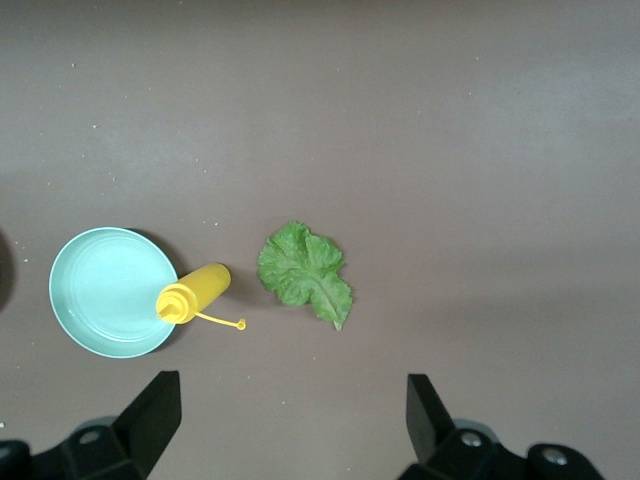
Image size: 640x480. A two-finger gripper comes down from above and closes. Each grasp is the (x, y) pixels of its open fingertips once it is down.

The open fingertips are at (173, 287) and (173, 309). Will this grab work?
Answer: No

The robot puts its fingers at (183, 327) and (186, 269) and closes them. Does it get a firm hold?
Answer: Yes

